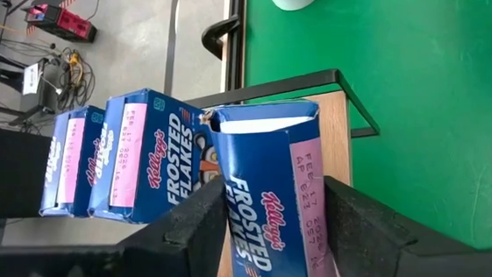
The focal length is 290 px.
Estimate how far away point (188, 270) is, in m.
0.061
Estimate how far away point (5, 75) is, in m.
3.046
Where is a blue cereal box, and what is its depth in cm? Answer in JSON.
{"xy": [74, 144], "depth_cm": 18.1}
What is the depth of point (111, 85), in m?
2.240
